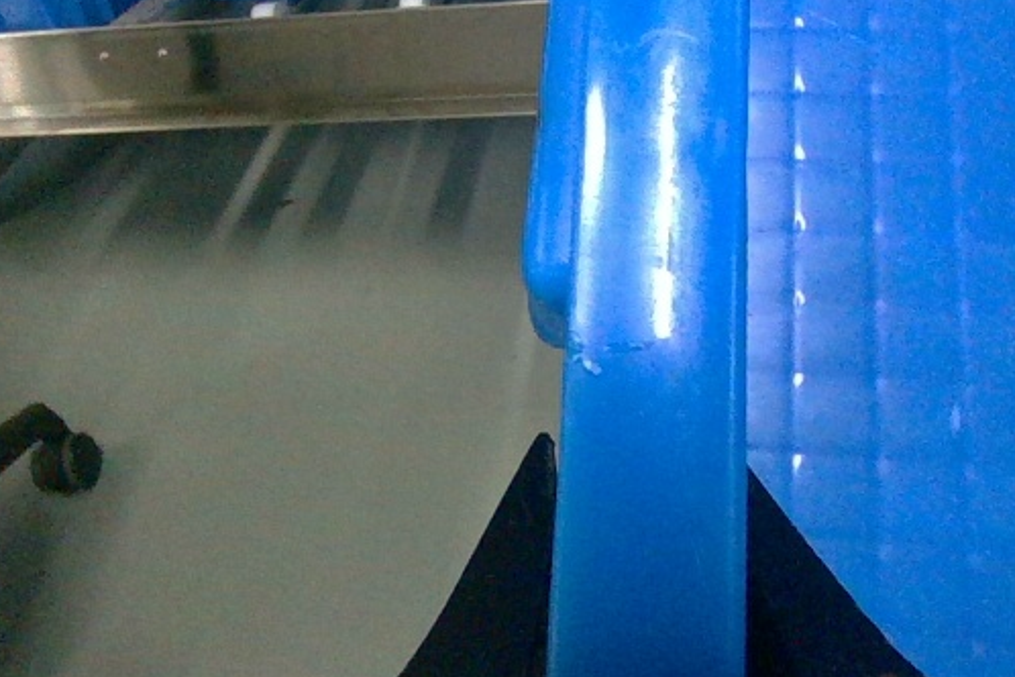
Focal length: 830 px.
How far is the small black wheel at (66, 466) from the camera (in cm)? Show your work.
Physical span ≈ 6.8 cm
Endpoints: (66, 437), (66, 494)
Apparent span = 494 - 437 = 57 px
Distance from the camera = focal length · physical span / apparent span = 830 · 6.8 / 57 = 99.0 cm
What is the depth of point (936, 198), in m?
0.227
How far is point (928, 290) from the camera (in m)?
0.221
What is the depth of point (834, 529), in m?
0.206
